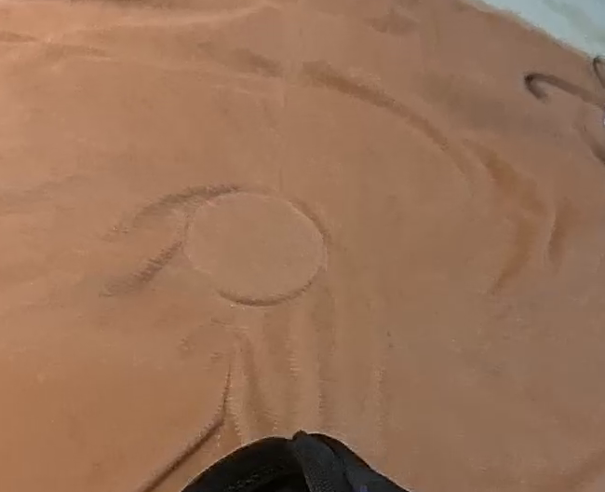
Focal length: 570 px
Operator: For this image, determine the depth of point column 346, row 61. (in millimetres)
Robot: 338 millimetres.
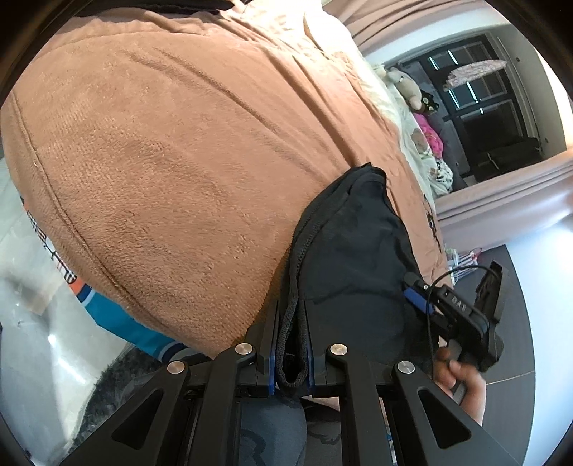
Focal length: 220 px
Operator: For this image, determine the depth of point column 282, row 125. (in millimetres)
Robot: 204 millimetres.
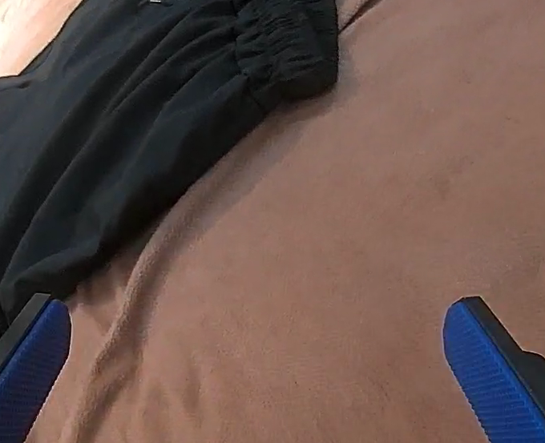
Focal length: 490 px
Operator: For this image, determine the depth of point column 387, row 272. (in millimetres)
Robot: 208 millimetres.
